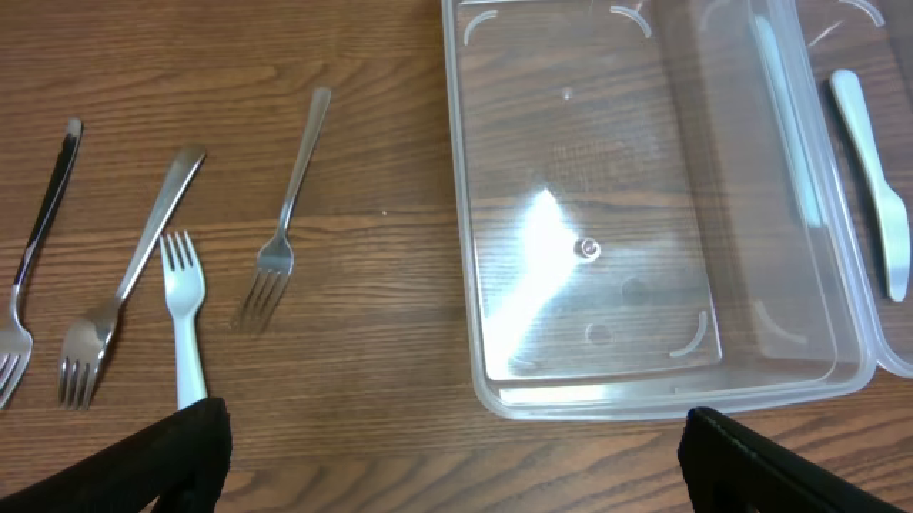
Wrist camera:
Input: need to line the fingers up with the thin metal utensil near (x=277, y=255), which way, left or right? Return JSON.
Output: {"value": "left"}
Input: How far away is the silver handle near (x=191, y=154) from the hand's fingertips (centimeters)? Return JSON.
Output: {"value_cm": 31}
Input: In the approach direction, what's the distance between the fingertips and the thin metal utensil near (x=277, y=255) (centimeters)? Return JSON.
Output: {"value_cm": 21}
